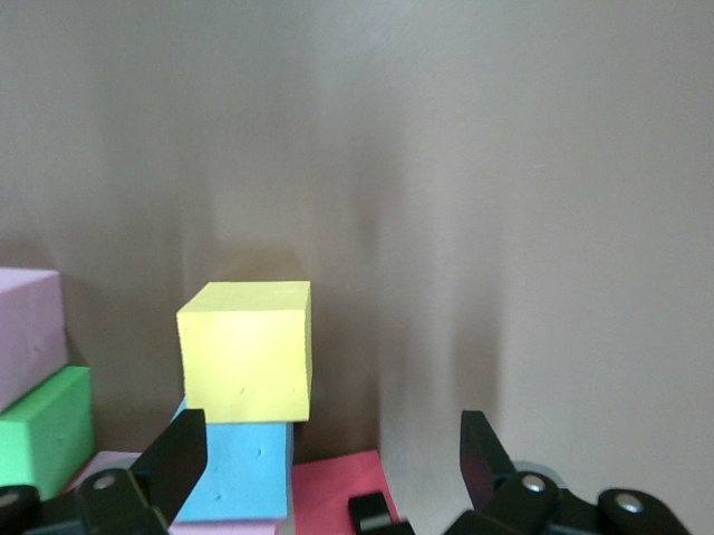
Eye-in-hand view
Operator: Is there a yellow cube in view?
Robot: Yes
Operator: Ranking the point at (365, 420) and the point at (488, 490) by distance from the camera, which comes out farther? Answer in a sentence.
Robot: It would be the point at (365, 420).
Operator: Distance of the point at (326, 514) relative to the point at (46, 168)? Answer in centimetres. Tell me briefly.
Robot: 25.2 cm or so.
